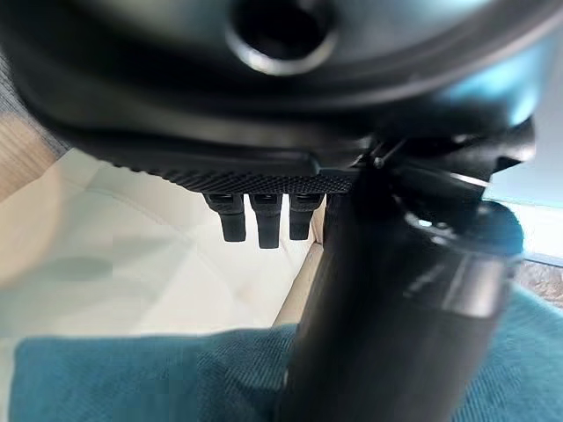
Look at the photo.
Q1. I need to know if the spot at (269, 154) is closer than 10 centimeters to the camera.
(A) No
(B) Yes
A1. B

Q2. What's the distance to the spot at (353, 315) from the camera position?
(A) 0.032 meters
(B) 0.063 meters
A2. B

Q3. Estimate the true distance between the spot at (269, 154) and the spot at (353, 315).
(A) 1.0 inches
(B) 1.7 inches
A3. B

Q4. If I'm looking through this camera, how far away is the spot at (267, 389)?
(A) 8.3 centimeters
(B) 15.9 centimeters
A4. A

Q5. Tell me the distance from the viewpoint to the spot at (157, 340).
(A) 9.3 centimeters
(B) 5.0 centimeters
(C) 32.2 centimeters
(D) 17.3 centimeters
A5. A

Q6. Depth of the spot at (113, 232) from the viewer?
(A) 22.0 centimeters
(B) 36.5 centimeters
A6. B

